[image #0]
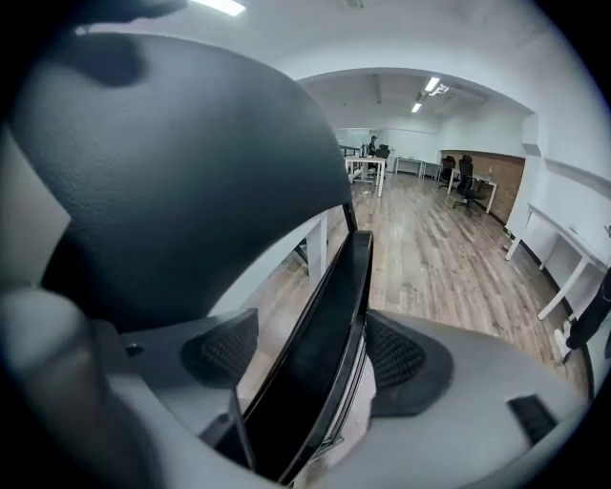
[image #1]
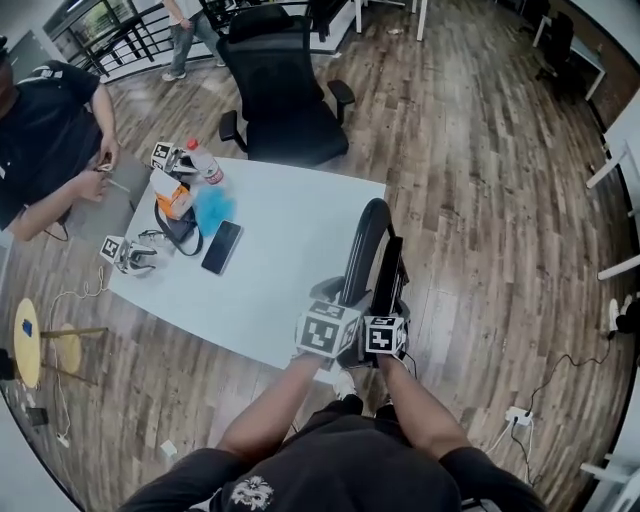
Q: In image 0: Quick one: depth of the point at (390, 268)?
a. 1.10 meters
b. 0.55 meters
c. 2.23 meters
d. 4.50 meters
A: a
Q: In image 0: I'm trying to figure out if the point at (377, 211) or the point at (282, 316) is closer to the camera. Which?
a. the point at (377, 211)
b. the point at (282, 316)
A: b
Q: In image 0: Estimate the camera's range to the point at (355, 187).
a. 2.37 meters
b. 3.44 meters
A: b
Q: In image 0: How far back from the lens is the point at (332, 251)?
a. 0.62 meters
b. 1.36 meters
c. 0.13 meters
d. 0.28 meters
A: b
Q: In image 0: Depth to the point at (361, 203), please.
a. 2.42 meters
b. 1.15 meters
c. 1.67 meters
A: a
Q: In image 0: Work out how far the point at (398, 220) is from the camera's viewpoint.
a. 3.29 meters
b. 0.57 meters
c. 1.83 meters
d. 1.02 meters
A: c
